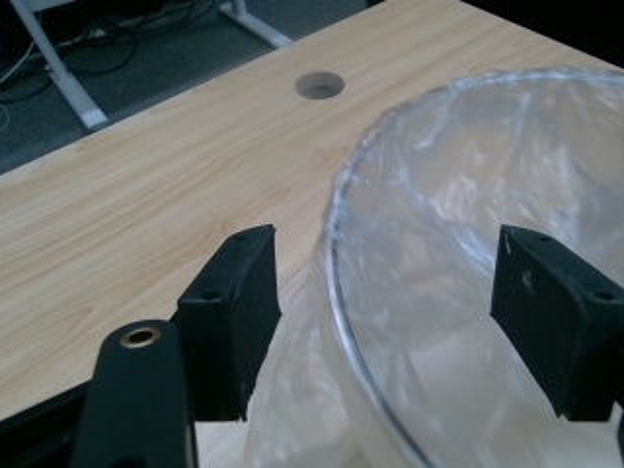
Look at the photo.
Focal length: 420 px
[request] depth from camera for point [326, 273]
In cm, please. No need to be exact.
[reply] That's 11 centimetres.
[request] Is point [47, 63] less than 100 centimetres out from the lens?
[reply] Nope
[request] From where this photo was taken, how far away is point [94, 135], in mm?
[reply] Somewhere near 405 millimetres.
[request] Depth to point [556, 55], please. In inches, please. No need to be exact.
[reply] Roughly 17 inches.
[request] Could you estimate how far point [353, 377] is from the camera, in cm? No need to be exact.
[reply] Somewhere near 9 centimetres.
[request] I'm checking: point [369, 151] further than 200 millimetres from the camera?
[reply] Nope
